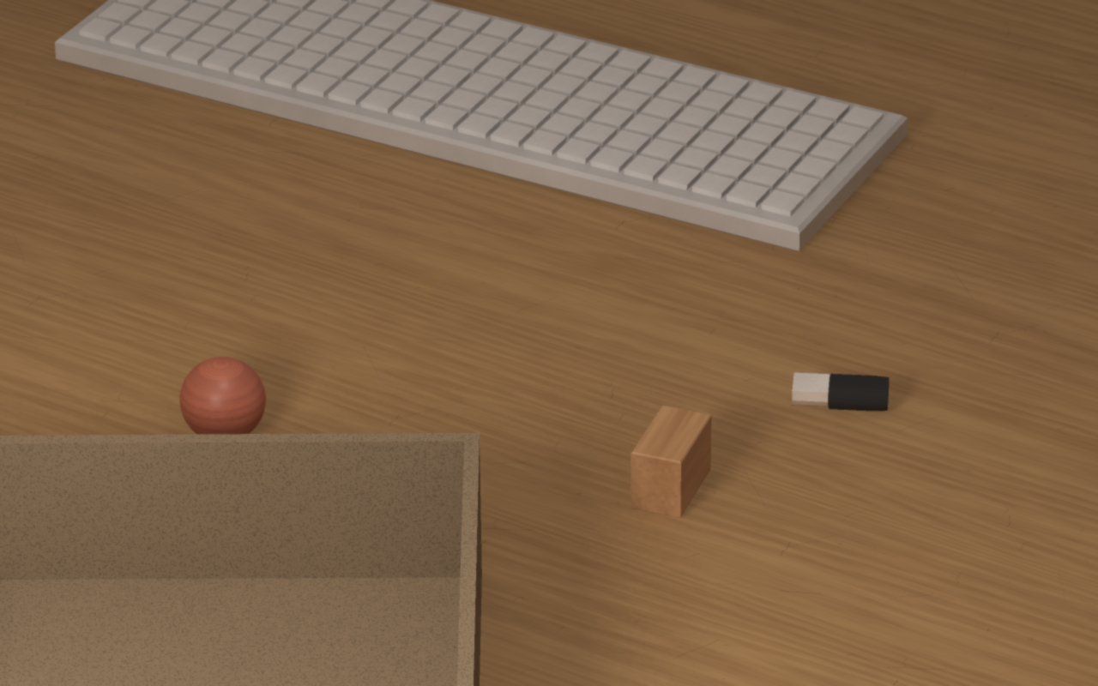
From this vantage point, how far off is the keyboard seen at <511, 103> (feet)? around 7.9 ft
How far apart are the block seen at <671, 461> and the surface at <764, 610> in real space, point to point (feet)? around 0.3 ft
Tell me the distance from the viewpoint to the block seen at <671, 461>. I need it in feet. around 6.9 ft
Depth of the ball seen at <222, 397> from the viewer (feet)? around 7.1 ft
